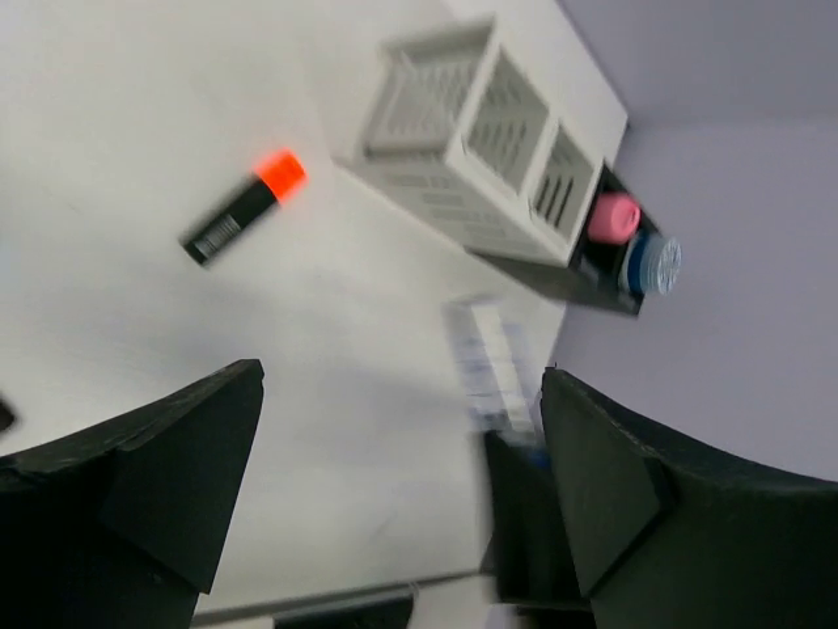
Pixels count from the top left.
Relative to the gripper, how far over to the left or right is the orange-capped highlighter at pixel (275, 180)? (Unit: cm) About 10 centimeters to the left, I think.
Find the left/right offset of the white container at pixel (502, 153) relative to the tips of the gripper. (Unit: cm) 7 centimeters to the right, approximately.
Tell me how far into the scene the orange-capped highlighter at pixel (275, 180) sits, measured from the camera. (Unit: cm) I'd say 38 centimeters.
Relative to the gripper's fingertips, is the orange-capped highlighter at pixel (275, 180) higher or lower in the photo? The orange-capped highlighter at pixel (275, 180) is higher in the photo.
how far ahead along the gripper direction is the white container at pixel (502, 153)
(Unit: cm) Still 28 centimeters.
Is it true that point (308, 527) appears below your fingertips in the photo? Yes.
